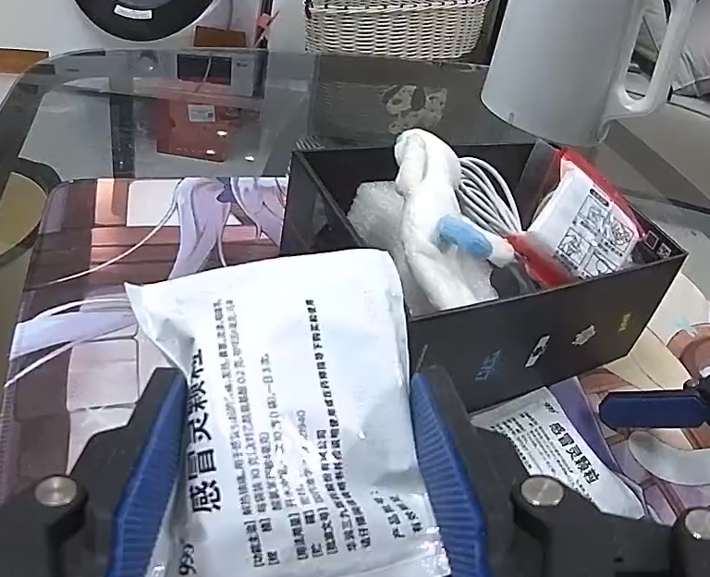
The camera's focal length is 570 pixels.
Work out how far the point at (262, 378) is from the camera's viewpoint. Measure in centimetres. 11.9 centimetres
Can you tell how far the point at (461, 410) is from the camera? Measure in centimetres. 10.6 centimetres
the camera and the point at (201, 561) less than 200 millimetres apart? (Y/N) Y
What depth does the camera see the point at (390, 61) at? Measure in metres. 0.642 metres
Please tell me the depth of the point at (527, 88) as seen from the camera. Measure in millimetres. 530 millimetres
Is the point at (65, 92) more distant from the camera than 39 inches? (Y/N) N
